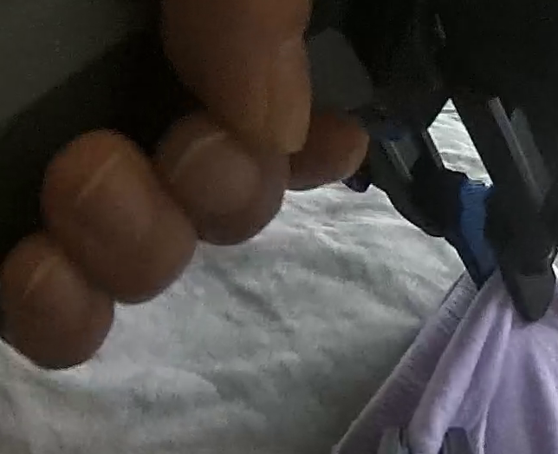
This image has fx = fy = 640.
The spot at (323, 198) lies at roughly 313 millimetres from the camera.
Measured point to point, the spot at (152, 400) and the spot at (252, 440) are 32 millimetres apart.
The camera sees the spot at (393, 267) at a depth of 271 millimetres.
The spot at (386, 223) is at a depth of 305 millimetres.
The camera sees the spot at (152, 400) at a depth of 181 millimetres.
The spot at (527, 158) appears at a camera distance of 128 millimetres.
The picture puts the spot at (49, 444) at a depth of 157 millimetres.
